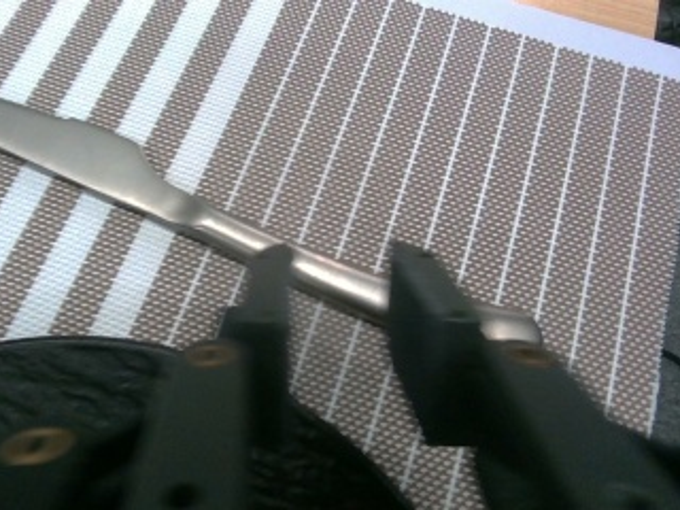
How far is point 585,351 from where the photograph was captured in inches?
5.73

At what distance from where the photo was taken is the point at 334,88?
16.1 cm

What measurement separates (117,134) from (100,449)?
0.377 feet

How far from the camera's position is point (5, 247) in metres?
0.13

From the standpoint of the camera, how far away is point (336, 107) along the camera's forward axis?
159 mm

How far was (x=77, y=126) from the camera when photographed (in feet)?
0.47

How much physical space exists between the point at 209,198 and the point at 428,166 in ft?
0.24

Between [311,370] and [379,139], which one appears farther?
[379,139]

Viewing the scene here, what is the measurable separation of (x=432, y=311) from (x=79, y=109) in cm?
13.7

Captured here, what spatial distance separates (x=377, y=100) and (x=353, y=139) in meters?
0.02

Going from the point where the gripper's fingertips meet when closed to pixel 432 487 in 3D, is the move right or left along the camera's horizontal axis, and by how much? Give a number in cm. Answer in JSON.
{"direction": "right", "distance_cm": 2.7}

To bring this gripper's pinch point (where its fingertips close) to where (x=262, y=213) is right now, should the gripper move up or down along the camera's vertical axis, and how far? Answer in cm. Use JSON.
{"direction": "up", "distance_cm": 2.0}

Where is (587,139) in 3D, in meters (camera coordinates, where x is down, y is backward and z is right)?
(-0.040, -0.167, 0.085)

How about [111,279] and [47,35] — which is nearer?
[111,279]

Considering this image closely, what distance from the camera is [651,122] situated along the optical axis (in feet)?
0.57

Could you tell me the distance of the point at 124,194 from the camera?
0.14 meters

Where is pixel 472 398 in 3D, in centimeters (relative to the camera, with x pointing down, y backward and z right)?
(2.4, -7.8, 2.2)

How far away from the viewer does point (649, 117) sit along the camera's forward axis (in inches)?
6.81

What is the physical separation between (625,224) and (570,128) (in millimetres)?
37

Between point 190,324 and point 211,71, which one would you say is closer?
point 190,324

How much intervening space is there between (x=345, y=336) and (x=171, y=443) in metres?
0.09

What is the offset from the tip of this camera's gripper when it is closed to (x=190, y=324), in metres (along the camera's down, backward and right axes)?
(0.014, -0.020, -0.042)

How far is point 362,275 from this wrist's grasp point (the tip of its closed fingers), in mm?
30

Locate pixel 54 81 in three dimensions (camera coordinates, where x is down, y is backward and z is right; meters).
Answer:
(-0.060, -0.150, -0.098)

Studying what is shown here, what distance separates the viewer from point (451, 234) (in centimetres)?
15.0
